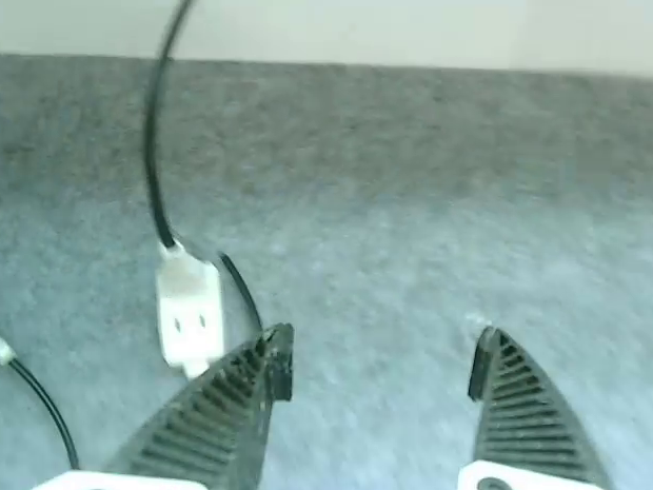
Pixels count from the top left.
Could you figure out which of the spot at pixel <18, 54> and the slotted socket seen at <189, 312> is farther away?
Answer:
spot at pixel <18, 54>
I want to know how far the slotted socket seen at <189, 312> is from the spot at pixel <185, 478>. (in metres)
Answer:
0.17
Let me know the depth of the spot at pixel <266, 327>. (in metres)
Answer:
0.26
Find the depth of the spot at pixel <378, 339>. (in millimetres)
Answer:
266
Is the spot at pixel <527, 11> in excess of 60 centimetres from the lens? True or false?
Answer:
false
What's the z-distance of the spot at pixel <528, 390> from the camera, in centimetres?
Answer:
10
